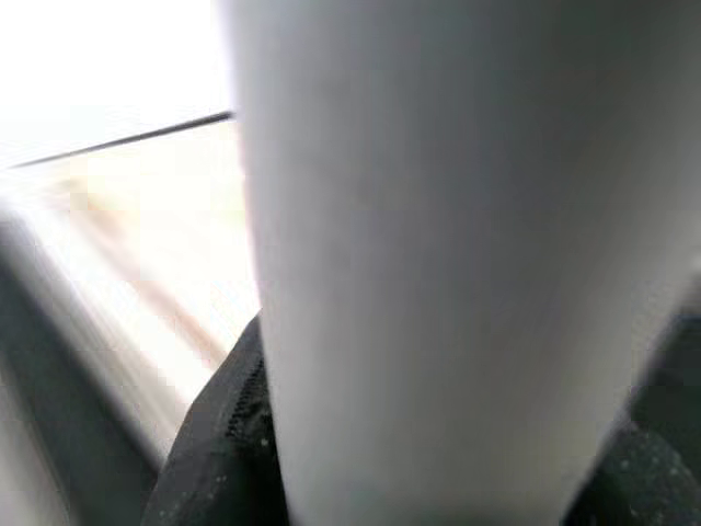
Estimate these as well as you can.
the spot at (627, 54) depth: 0.038 m
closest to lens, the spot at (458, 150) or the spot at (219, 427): the spot at (458, 150)
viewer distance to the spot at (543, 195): 0.042 m
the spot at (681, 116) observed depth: 0.043 m
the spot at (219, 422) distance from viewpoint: 0.062 m
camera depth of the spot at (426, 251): 0.045 m
